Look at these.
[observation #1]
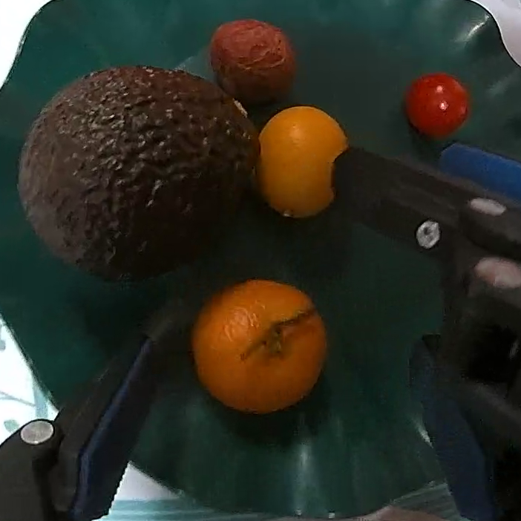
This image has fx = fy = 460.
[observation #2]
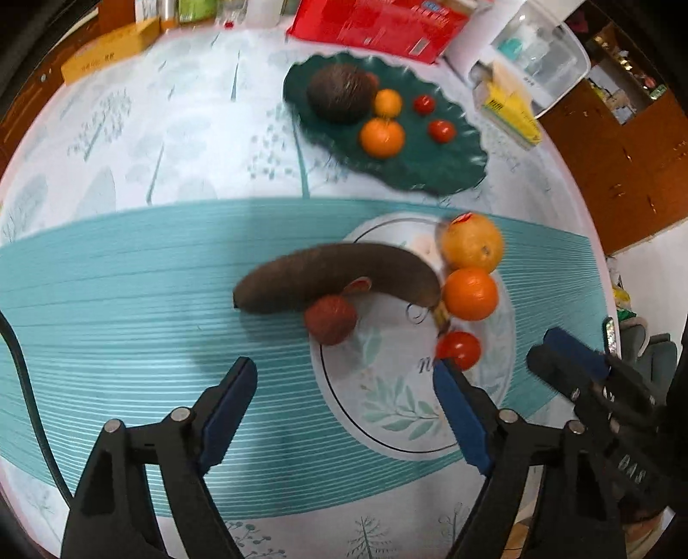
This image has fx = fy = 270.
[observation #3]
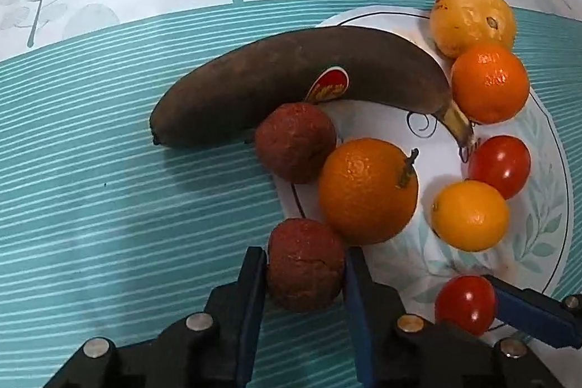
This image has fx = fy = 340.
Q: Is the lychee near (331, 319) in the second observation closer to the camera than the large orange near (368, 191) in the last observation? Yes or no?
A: no
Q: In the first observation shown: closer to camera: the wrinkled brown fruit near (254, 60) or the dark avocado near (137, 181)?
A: dark avocado
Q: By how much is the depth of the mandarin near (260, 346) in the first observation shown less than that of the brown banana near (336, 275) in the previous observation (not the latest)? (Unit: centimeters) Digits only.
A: 3.4
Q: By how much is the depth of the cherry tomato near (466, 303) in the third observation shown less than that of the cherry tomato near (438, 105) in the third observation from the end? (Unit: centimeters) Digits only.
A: 5.6
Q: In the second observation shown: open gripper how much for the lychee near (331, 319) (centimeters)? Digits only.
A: 3.0
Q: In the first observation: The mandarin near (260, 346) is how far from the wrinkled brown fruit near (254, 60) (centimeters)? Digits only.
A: 9.3
